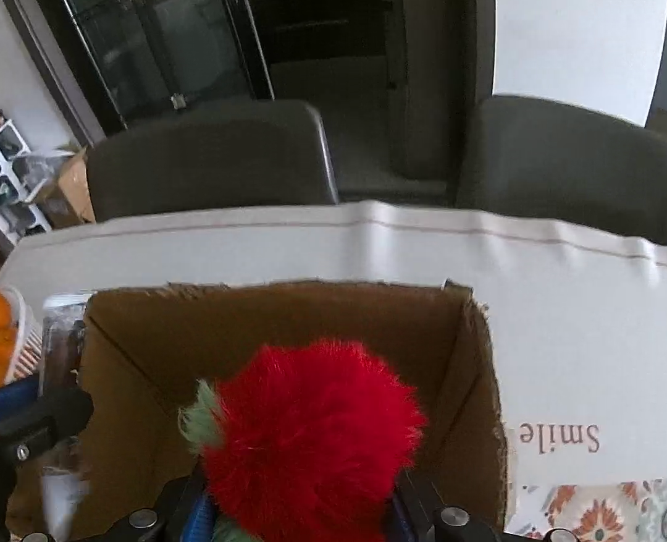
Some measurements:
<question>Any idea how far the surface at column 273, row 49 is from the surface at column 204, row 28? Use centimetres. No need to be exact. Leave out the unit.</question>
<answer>188</answer>
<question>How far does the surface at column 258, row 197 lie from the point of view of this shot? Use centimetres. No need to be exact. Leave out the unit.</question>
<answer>47</answer>
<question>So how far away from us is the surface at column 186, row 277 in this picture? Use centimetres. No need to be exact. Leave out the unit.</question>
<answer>41</answer>
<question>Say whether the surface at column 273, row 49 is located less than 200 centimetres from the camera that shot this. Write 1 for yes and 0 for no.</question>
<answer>0</answer>
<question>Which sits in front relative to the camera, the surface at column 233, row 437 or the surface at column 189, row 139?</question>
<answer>surface at column 233, row 437</answer>
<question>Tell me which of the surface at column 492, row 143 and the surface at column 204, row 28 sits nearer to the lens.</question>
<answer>surface at column 492, row 143</answer>
